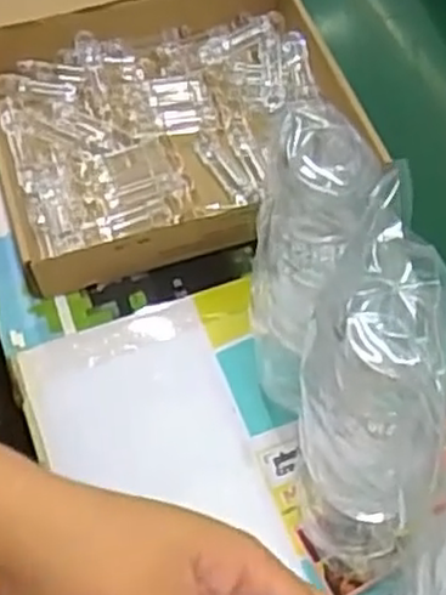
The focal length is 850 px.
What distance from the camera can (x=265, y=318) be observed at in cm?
57.7

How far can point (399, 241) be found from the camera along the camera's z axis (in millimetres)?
354

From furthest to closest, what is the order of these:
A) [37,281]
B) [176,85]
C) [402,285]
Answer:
1. [176,85]
2. [37,281]
3. [402,285]

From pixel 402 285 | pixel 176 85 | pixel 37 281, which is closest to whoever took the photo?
pixel 402 285

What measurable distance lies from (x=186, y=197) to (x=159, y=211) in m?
0.031

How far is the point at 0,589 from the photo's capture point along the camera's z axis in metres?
0.306

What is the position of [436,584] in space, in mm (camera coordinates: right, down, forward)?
(101, 135, 400)

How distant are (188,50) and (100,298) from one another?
0.279 meters

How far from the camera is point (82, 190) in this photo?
0.763 meters

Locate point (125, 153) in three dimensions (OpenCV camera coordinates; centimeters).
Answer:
(-8.7, -13.1, 77.9)

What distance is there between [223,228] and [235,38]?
0.784 ft

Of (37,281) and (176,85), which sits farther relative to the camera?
(176,85)

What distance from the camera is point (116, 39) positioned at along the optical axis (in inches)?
33.73

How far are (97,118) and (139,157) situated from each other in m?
0.071

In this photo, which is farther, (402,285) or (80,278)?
(80,278)

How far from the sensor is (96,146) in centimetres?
78.9

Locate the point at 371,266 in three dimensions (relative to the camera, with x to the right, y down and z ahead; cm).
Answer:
(6.3, -1.3, 35.4)

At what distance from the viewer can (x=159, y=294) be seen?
73.9 centimetres

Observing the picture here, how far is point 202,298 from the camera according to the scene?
0.721 meters

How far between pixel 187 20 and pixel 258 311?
16.09 inches

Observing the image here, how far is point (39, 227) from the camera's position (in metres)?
0.761

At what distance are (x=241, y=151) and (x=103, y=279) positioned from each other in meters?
0.180
